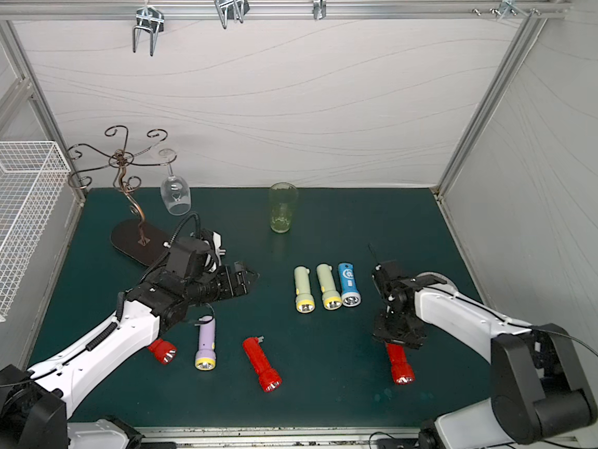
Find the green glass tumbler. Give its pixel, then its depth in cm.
(283, 200), 108.0 cm
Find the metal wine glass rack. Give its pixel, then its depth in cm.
(120, 160), 85.9 cm
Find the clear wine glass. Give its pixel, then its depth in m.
(176, 190), 0.915 m
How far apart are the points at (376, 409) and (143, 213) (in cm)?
71.7
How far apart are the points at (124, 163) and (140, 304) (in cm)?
39.9
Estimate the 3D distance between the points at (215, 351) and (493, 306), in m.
0.762
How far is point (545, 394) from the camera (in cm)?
45.6
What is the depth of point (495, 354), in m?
0.472
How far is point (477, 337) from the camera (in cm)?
53.0
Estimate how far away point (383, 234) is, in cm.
114.3
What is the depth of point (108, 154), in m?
0.879
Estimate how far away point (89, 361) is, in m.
0.481
